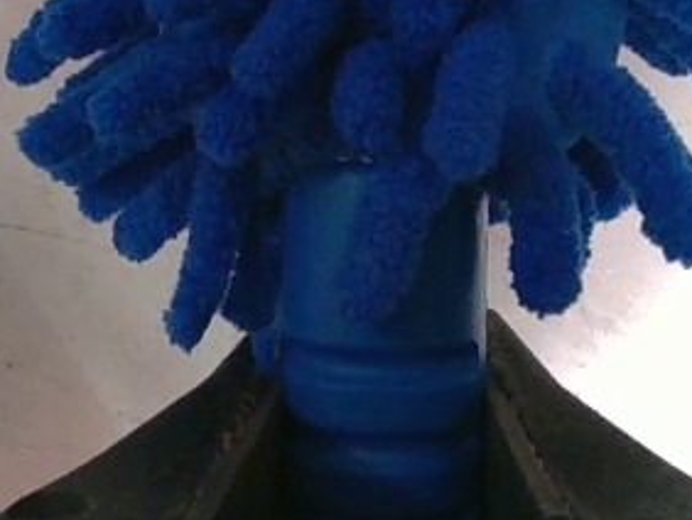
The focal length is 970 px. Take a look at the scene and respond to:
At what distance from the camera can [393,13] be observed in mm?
101

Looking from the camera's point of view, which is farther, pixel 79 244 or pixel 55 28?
pixel 79 244

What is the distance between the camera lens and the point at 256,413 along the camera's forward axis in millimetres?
102

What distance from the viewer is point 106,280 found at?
20.8 centimetres

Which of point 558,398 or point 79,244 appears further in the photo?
point 79,244

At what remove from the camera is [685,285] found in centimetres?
17.9

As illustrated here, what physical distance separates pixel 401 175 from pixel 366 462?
0.107 feet

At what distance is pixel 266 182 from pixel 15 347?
122mm

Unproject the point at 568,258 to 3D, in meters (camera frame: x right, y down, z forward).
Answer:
(0.023, 0.000, 0.100)

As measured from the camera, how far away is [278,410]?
0.353 feet

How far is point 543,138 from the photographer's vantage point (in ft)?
0.335

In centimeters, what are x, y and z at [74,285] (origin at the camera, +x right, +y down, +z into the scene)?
(-5.8, 0.5, 21.0)

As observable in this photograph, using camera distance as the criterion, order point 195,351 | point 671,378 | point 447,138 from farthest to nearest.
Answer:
1. point 195,351
2. point 671,378
3. point 447,138

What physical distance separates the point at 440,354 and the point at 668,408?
0.297 ft

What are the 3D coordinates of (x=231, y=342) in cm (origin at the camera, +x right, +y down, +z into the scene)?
(-2.3, 1.7, 20.3)

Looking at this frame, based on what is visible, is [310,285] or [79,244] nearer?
[310,285]

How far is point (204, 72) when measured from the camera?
106 millimetres

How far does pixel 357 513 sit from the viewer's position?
0.363ft

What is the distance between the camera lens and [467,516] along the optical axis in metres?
0.114

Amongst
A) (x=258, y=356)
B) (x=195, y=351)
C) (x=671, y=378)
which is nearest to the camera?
(x=258, y=356)

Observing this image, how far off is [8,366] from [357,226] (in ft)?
0.450

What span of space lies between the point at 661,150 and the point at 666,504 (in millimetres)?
38
